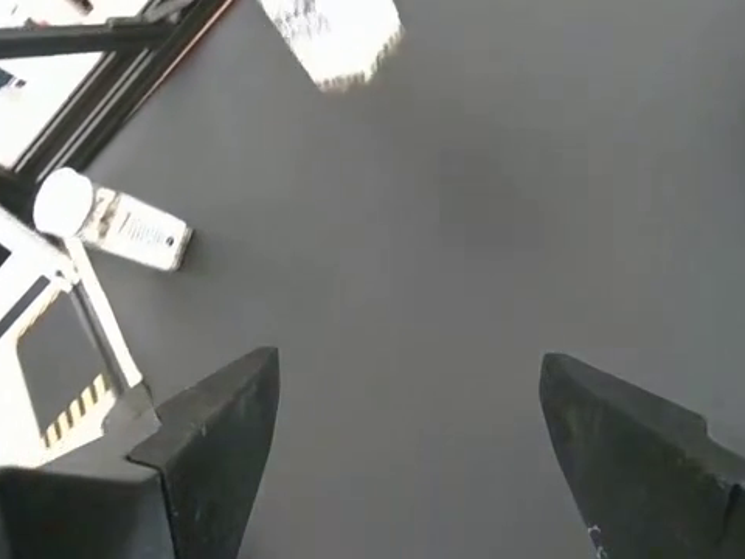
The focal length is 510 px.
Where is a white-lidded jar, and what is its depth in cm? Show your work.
Location: (87, 211)
Endpoints: (101, 248), (122, 193)
Apparent span = √((122 - 101)² + (248 - 193)²) = 59 px
Physical span ≈ 4.3 cm
Distance from the camera = focal length · physical span / apparent span = 510 · 4.3 / 59 = 37.2 cm
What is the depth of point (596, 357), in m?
0.276
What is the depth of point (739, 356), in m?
0.249
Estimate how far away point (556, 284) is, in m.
0.294
